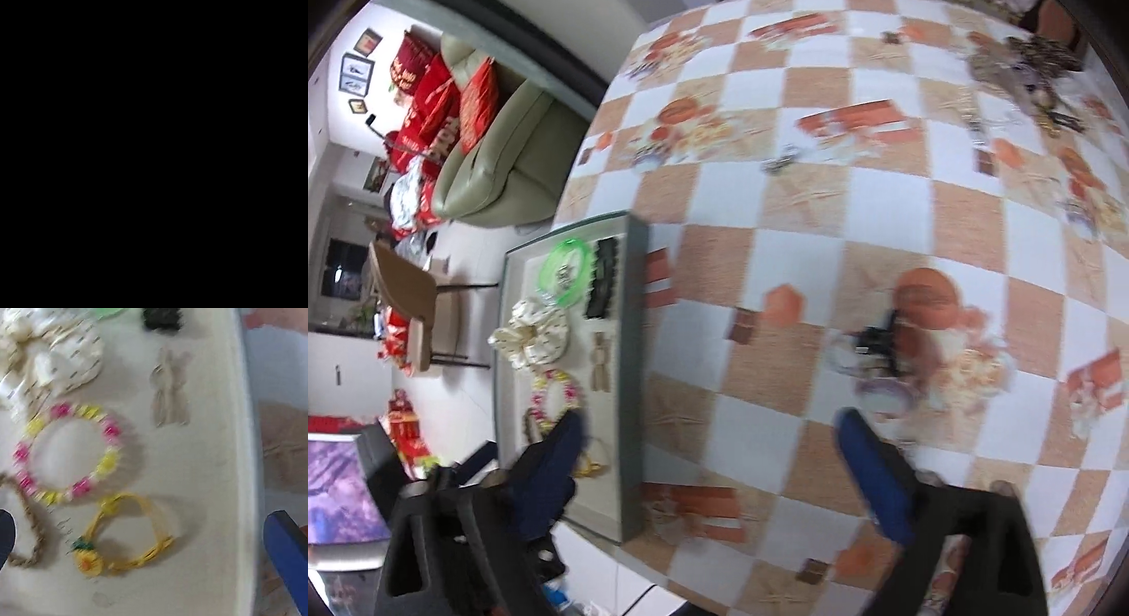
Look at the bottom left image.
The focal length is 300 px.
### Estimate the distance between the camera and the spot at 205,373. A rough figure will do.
The spot at 205,373 is at a depth of 0.20 m.

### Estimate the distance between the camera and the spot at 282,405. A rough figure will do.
The spot at 282,405 is at a depth of 0.20 m.

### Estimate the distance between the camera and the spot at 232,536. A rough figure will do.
The spot at 232,536 is at a depth of 0.19 m.

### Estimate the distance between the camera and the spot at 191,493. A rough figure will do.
The spot at 191,493 is at a depth of 0.19 m.

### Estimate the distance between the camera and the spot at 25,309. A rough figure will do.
The spot at 25,309 is at a depth of 0.17 m.

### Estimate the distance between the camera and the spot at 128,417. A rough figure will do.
The spot at 128,417 is at a depth of 0.20 m.

